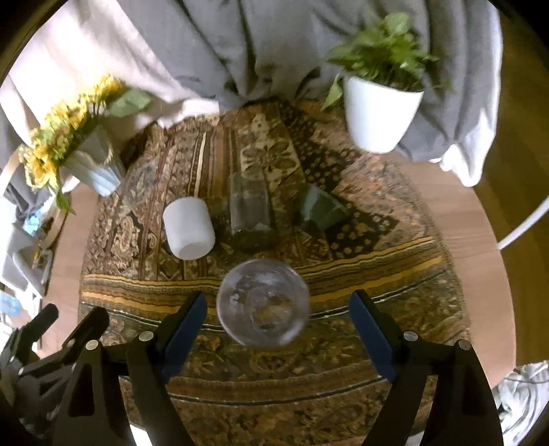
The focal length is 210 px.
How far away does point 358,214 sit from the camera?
0.29 metres

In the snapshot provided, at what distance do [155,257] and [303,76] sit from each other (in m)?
0.41

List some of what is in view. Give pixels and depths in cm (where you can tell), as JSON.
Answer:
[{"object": "white cup", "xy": [189, 228], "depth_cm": 24.6}, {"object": "clear glass cup", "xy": [263, 302]}, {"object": "dark green glass", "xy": [321, 208]}, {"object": "tall clear glass", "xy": [249, 206]}]

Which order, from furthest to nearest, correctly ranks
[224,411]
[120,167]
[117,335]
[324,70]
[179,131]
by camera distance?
[179,131]
[120,167]
[324,70]
[117,335]
[224,411]

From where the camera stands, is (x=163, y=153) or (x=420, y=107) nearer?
(x=420, y=107)

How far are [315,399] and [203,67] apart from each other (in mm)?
554

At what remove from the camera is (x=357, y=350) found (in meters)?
0.21

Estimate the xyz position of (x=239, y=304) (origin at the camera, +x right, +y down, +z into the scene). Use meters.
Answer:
(-0.024, 0.045, 0.129)

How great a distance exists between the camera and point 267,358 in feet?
0.71

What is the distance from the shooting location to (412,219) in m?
0.28

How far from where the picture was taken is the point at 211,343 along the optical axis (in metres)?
0.23

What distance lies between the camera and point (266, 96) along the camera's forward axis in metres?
0.41

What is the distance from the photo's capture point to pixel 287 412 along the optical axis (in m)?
0.18

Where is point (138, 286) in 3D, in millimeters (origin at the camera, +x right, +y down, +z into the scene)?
(-218, 80, 274)

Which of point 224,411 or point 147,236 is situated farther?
point 147,236

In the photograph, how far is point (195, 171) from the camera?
0.37 metres

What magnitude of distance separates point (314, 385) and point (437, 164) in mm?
464

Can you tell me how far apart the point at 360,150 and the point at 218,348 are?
1.282 ft
